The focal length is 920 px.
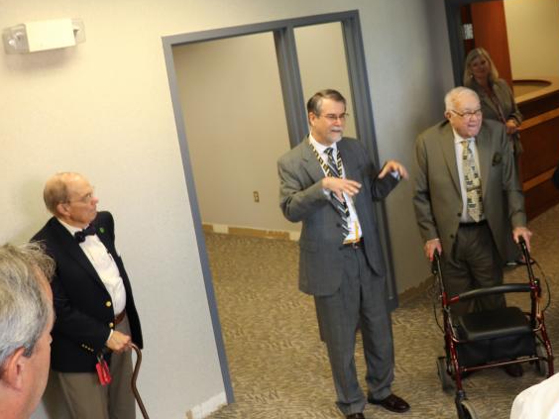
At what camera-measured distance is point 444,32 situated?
7.18 meters

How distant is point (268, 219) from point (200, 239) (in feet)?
14.5

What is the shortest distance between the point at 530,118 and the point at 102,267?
5687 mm

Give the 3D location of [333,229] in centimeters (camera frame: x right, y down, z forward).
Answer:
(28, 10, 482)

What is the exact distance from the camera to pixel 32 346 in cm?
165

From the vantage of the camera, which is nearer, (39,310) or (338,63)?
(39,310)

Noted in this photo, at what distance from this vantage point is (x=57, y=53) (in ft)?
15.5

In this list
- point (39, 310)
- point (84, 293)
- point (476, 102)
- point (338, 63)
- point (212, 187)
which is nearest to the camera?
point (39, 310)

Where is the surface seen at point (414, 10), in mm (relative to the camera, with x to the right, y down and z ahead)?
(1039, -1531, 7057)

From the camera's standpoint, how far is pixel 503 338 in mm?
4725

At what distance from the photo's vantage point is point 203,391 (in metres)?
5.47

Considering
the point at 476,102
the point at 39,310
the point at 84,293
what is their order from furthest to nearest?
the point at 476,102, the point at 84,293, the point at 39,310

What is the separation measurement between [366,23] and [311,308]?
224 centimetres

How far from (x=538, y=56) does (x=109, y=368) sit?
10010 mm

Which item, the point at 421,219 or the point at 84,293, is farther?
the point at 421,219

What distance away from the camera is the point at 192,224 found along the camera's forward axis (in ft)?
17.7

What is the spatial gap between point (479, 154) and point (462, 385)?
134 centimetres

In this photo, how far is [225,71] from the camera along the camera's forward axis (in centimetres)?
968

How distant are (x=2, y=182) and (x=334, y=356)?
1.92 m

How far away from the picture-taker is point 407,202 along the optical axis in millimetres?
7111

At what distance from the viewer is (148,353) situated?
5.15 m

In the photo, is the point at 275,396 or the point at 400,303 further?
the point at 400,303

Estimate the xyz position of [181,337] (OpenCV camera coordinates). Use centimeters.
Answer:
(-56, 74, 534)
